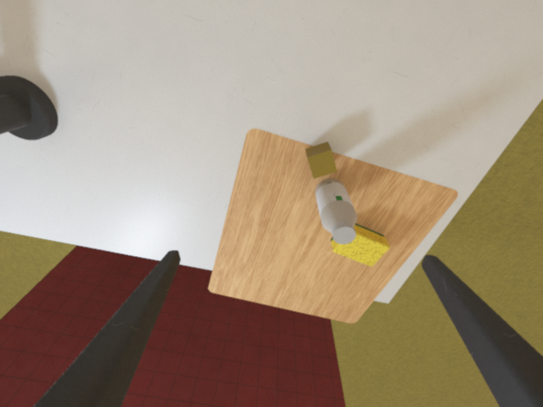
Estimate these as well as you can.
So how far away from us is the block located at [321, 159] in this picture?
0.374 metres
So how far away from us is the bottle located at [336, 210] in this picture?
0.354 metres
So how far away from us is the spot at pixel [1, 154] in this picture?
0.431 metres
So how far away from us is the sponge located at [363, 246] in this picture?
0.459 metres
